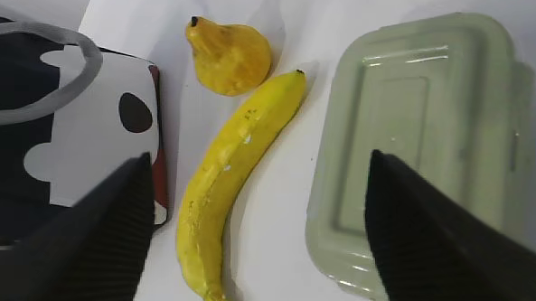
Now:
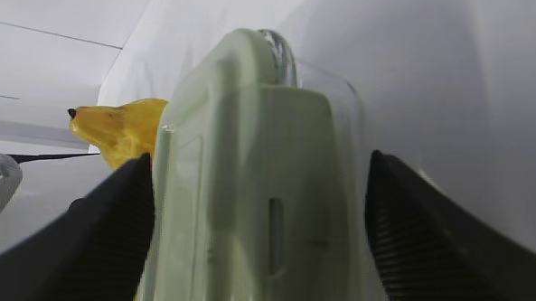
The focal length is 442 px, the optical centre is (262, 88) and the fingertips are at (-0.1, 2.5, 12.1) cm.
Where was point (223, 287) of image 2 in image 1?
[469, 174]
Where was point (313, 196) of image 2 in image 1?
[527, 133]
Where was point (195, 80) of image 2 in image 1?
[409, 35]
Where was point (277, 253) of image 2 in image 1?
[514, 160]
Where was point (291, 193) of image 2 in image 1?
[521, 129]
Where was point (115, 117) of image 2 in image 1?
[225, 35]
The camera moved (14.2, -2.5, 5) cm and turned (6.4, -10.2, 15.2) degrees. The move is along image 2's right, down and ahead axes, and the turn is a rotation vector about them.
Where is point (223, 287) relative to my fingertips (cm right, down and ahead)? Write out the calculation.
Same point in image 1: (469, 174)
Lens distortion: small
Without the rotation = (469, 174) rotated by (-6.4, 10.2, -15.2) degrees = (606, 162)
Parallax in x = 606 - 223 = 383 px
Pixels from centre = 606 - 262 = 344 px
Depth = (focal length × move right - pixels from centre × move ahead) / parallax = (442 × 14.2 - 344 × 5) / 383 = (6276.4 - 1720) / 383 = 4556.4 / 383 = 11.9 cm
Right of the camera = (x - centre x) × depth / focal length = (223 - 262) × 11.9 / 442 = -1.1 cm
Down from the camera = (y - centre y) × depth / focal length = (287 - 88) × 11.9 / 442 = 5.4 cm
Offset = (right, down, depth) - fingertips = (-1.1, 5.4, 11.9) - (-0.1, 2.5, 12.1) = (-1.0, 2.9, -0.2) cm
Between the fingers? no
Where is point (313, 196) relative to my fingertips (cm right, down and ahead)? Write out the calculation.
Same point in image 1: (527, 133)
Lens distortion: small
Without the rotation = (527, 133) rotated by (-6.4, 10.2, -15.2) degrees = (661, 99)
Parallax in x = 661 - 313 = 348 px
Pixels from centre = 661 - 262 = 399 px
Depth = (focal length × move right - pixels from centre × move ahead) / parallax = (442 × 14.2 - 399 × 5) / 348 = (6276.4 - 1995) / 348 = 4281.4 / 348 = 12.3 cm
Right of the camera = (x - centre x) × depth / focal length = (313 - 262) × 12.3 / 442 = 1.4 cm
Down from the camera = (y - centre y) × depth / focal length = (196 - 88) × 12.3 / 442 = 3.0 cm
Offset = (right, down, depth) - fingertips = (1.4, 3.0, 12.3) - (-0.1, 2.5, 12.1) = (1.5, 0.5, 0.2) cm
Between the fingers? yes
